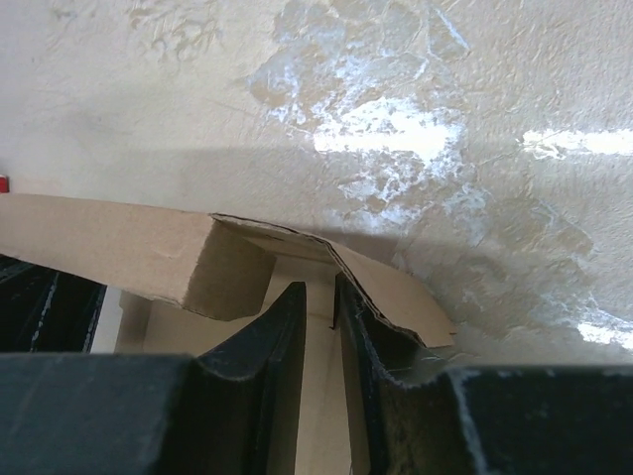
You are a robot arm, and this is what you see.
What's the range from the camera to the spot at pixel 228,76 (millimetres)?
Maybe 193 millimetres.
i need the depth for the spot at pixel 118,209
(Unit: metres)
Approximately 0.119 metres.
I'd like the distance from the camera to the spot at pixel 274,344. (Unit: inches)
Roughly 3.4 inches from the viewpoint.
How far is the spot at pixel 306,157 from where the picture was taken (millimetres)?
I'd estimate 174 millimetres.
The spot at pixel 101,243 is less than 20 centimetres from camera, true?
Yes
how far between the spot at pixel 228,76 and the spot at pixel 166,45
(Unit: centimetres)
roughly 5.1 centimetres
